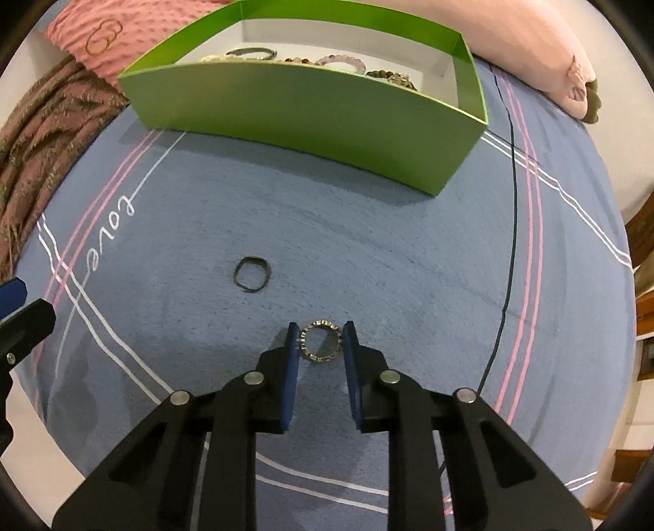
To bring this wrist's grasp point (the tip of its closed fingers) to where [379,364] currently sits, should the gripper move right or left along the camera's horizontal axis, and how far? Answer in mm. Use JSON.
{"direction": "right", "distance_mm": 20}

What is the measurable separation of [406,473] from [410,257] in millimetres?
123

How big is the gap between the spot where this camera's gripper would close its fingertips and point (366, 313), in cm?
2.6

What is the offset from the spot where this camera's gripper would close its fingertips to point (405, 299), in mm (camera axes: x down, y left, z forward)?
(-18, -46, 9)

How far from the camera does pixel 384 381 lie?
0.250 ft

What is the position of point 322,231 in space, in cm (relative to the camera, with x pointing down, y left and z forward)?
(-2.1, 0.0, 14.9)

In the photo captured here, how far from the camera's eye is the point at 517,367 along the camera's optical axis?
126 millimetres

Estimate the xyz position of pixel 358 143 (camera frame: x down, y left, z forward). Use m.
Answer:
(-0.076, -0.022, 0.141)

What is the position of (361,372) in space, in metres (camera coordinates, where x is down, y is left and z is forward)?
(0.038, -0.014, 0.085)

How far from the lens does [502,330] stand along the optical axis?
13.4 centimetres

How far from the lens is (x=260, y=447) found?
0.359 feet

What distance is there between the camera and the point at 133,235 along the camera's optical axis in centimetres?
14.5

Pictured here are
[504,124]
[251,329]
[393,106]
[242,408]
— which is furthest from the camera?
[504,124]

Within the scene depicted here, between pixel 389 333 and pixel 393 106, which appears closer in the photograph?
pixel 393 106

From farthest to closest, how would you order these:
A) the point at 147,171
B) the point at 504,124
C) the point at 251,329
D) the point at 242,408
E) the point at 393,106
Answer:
the point at 504,124
the point at 147,171
the point at 251,329
the point at 393,106
the point at 242,408

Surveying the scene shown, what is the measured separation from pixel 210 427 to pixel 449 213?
0.593ft

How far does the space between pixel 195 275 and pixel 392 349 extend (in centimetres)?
12.2

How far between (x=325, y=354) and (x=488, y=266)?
0.124 meters

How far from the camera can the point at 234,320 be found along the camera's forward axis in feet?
0.431

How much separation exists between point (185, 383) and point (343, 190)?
155 millimetres

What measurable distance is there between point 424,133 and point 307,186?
81 mm

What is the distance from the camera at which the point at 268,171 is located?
0.162 meters

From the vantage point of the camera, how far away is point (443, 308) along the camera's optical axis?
0.138 metres

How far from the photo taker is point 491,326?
13.5 cm

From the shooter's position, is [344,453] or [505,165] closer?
[344,453]

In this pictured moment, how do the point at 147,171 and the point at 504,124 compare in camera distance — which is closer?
the point at 147,171

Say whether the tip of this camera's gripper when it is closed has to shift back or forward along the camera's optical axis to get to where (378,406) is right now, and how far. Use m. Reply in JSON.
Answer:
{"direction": "back", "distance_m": 0.060}
